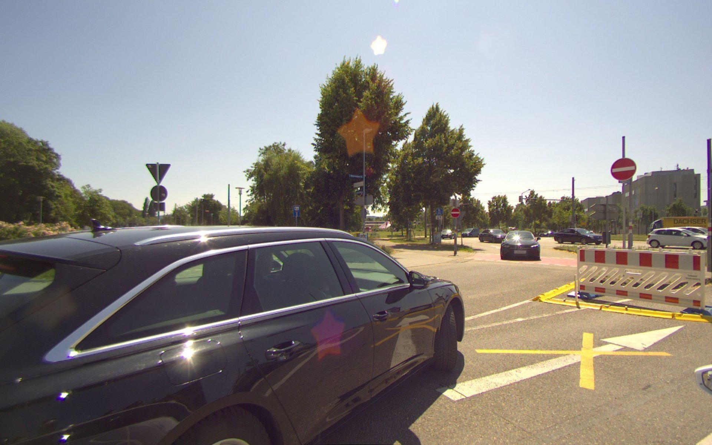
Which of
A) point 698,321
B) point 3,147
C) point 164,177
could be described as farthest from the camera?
point 3,147

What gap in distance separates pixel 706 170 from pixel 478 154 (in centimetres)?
1890

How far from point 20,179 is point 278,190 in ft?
161

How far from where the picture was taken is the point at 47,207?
207 ft

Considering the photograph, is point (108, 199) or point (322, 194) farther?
point (108, 199)

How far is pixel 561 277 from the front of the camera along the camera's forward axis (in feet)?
34.3

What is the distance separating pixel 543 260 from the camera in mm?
16567

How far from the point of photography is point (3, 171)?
191ft

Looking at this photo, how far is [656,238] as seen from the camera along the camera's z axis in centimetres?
2808

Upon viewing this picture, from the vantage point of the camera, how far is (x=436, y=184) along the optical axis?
29.8 meters

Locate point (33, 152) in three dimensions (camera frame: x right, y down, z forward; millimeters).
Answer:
(-53443, -11510, 59909)

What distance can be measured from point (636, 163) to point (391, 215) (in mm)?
52987

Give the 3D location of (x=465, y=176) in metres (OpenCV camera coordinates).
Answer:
(9.14, -3.99, 31.19)

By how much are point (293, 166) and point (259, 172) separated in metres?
5.04

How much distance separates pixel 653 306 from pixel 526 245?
12683 millimetres

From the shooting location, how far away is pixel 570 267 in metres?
13.4

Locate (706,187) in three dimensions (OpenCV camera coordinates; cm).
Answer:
(1264, -132, 1328)

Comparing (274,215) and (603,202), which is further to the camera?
(274,215)

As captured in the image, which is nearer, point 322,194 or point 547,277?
point 547,277

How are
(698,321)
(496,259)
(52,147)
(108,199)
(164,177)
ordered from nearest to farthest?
1. (698,321)
2. (164,177)
3. (496,259)
4. (108,199)
5. (52,147)

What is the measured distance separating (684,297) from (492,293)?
337 cm

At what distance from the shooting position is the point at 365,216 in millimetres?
21292

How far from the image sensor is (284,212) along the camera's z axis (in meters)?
44.3
